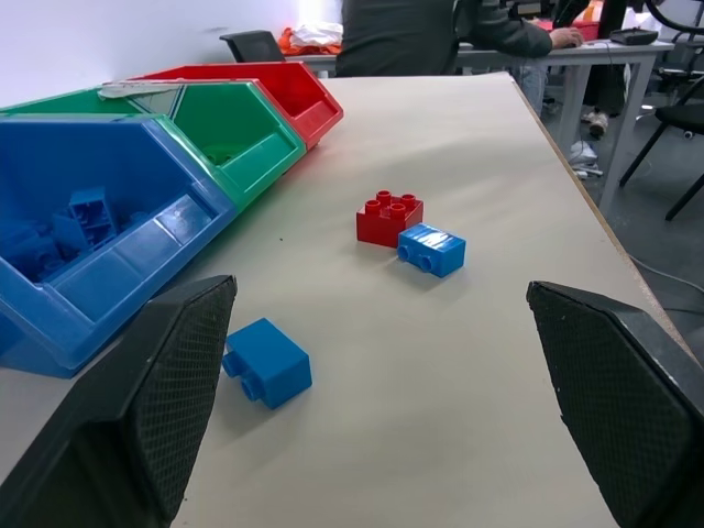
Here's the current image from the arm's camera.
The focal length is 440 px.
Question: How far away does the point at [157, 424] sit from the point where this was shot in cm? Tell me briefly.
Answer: Approximately 6.3 centimetres.

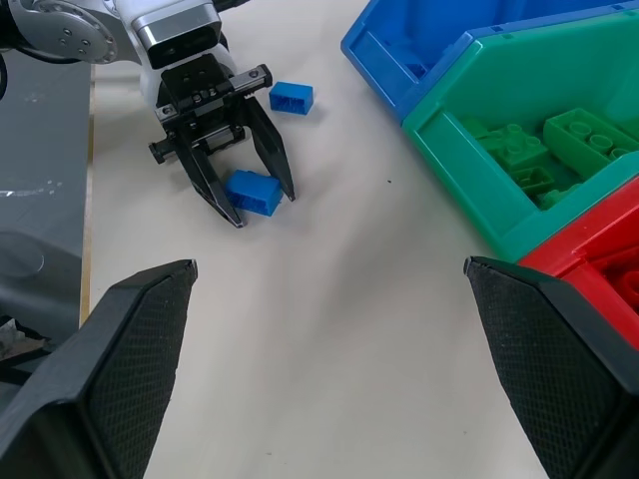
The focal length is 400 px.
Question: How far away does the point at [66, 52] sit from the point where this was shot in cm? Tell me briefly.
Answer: Approximately 27.4 centimetres.

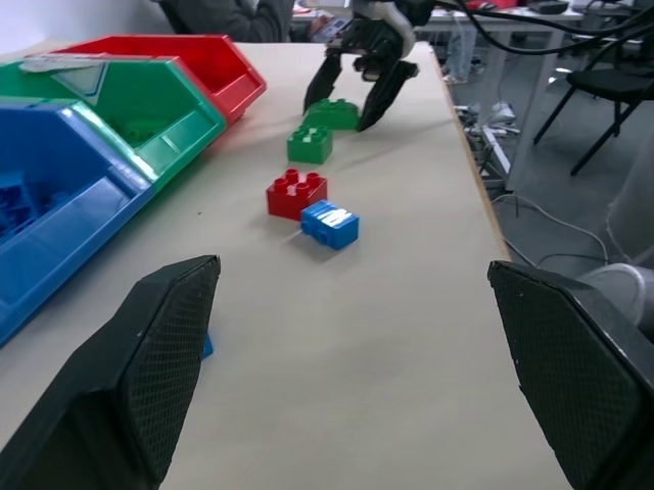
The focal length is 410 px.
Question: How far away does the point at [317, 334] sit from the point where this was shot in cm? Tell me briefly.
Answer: Approximately 19.1 centimetres.

